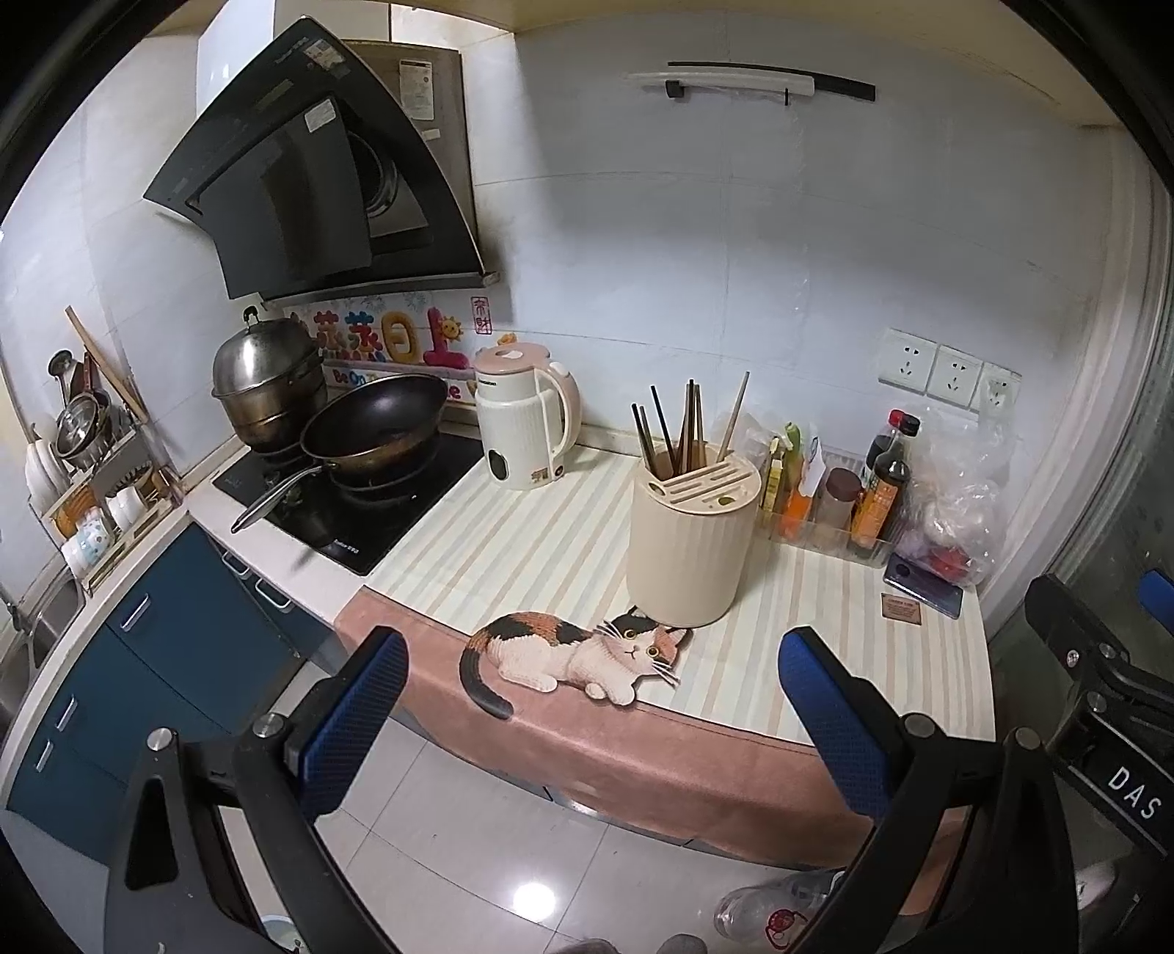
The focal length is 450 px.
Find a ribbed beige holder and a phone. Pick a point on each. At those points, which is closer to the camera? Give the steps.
Ribbed beige holder: pixel (690, 534), depth ~ 46.6 cm
Phone: pixel (915, 581), depth ~ 57.9 cm
Depths: 46.6 < 57.9
Closer: ribbed beige holder
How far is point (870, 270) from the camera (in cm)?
49.8
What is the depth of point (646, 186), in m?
0.557
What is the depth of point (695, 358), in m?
0.713
